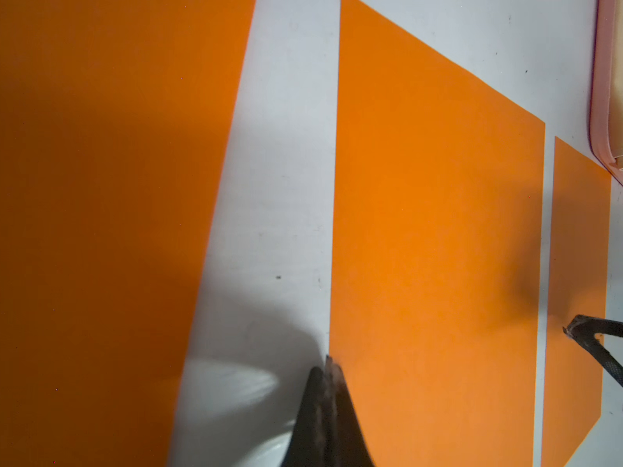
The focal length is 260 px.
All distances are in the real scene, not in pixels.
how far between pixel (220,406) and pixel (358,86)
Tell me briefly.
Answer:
The distance of pixel (220,406) from pixel (358,86) is about 0.113 meters.
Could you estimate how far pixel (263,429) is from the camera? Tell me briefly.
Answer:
Looking through the camera, pixel (263,429) is about 0.086 meters away.
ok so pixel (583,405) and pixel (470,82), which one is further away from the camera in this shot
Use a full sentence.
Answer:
Between pixel (470,82) and pixel (583,405), the one that lies farther from the camera is pixel (583,405).
